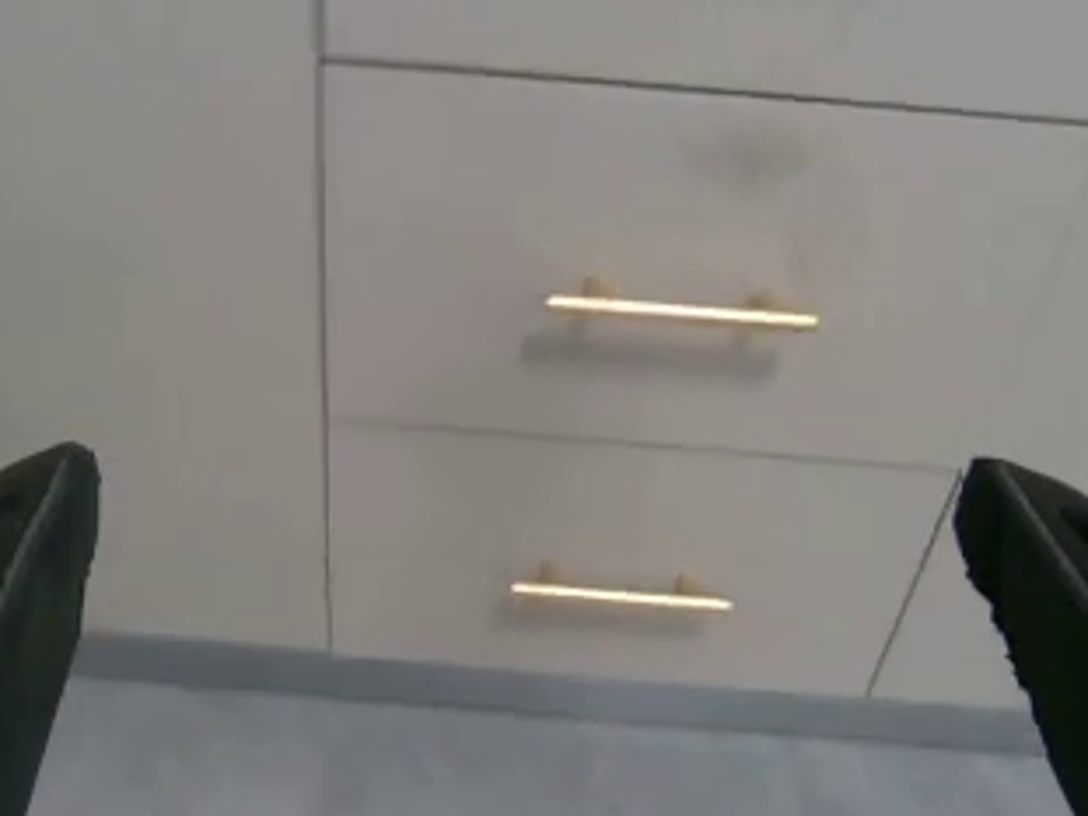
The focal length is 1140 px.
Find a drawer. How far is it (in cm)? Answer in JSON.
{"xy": [788, 537], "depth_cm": 68.0}
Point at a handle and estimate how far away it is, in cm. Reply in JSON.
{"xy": [540, 586], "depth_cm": 70.8}
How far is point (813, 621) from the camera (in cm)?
72.4
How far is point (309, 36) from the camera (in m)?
0.513
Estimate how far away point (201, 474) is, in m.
0.683
